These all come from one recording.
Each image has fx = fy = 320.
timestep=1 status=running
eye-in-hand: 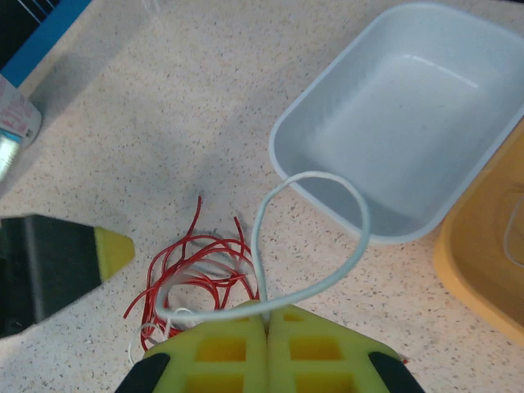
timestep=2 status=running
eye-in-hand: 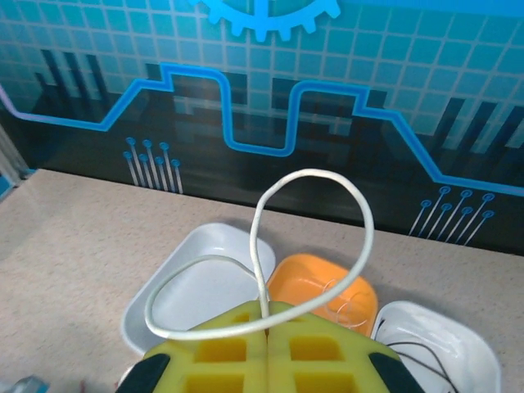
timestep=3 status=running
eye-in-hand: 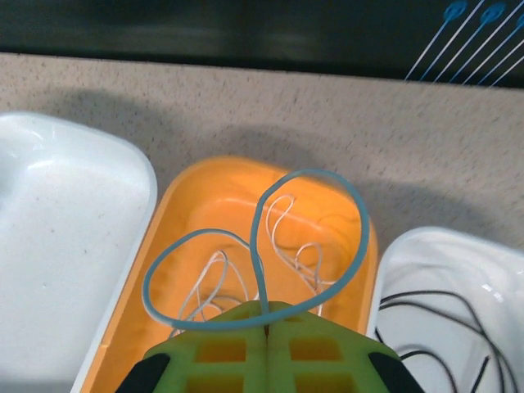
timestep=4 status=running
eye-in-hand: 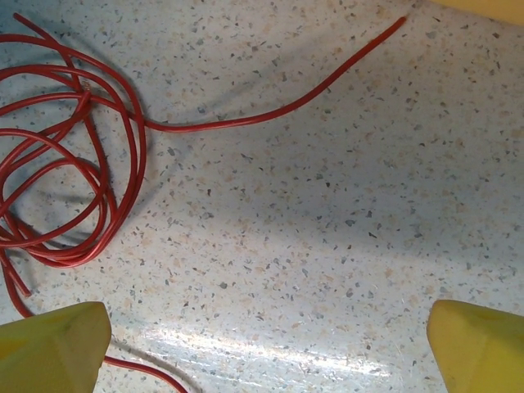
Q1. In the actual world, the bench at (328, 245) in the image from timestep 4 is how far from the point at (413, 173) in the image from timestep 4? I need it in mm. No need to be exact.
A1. 53 millimeters

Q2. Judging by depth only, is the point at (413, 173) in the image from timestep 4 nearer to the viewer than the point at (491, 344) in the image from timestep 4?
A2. No

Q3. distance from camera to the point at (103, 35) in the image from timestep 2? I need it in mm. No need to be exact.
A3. 510 millimeters

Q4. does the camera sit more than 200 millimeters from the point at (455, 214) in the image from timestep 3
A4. Yes

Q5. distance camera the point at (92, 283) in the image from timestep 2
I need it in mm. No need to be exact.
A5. 563 millimeters

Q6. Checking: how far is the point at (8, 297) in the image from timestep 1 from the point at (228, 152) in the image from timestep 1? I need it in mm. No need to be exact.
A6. 250 millimeters

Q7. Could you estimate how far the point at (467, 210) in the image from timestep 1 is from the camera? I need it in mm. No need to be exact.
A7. 298 millimeters

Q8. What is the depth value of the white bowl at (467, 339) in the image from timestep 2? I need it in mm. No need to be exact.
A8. 456 millimeters

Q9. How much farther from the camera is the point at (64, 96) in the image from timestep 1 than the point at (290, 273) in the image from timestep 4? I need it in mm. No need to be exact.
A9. 292 millimeters

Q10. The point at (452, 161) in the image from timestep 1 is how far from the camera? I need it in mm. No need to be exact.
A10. 319 millimeters

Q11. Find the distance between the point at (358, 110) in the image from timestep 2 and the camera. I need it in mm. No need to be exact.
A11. 505 millimeters

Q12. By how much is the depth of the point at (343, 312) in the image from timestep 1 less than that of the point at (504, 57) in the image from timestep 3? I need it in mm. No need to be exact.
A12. 54 millimeters

